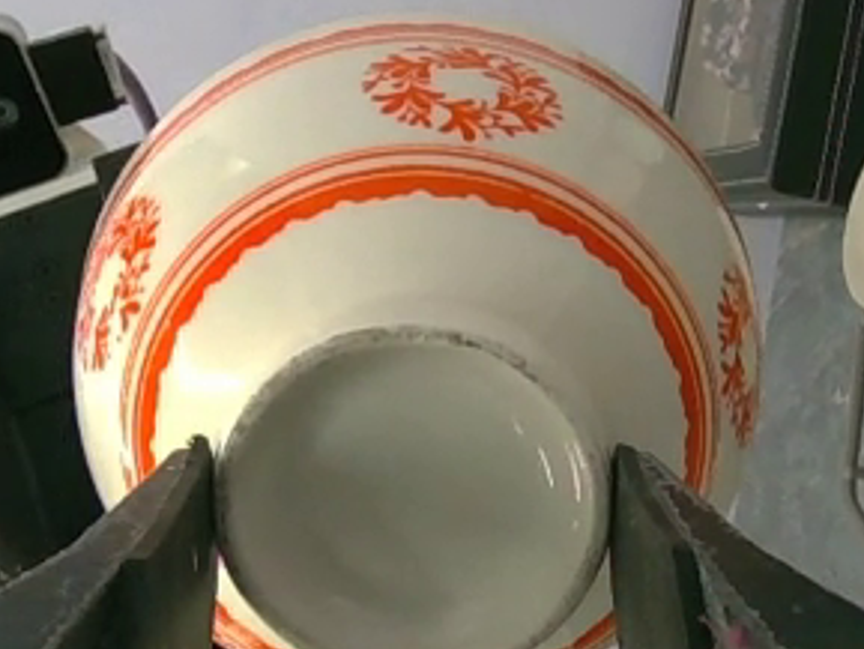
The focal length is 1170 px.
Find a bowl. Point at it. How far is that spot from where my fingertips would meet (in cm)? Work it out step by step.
Where the fingertips would meet: at (422, 474), depth ≈ 14.9 cm
Bowl: at (420, 264), depth ≈ 14.7 cm
Ahead = object depth − fingertip depth = 14.7 − 14.9 = -0.2 cm
Right of the fingertips ≈ 0.0 cm
Down from the fingertips ≈ -2.6 cm
Distance = √(ahead² + right² + down²) = √((-0.2)² + 0.0² + (-2.6)²) = 2.6 cm
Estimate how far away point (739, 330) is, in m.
0.172
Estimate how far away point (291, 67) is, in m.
0.171
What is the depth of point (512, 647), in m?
0.139
